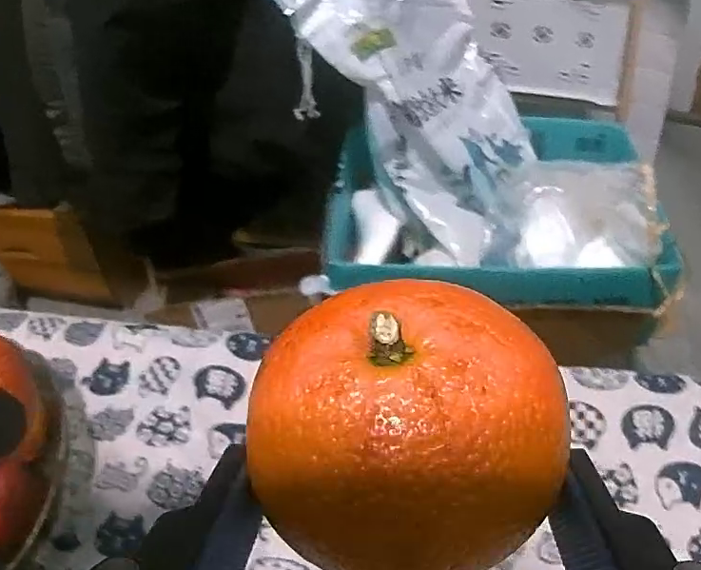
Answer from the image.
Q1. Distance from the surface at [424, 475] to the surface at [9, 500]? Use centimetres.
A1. 34.9

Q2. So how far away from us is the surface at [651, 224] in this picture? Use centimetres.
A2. 48.6

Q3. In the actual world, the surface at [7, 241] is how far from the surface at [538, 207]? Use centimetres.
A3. 92.3

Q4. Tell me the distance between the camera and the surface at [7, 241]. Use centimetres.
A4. 96.4

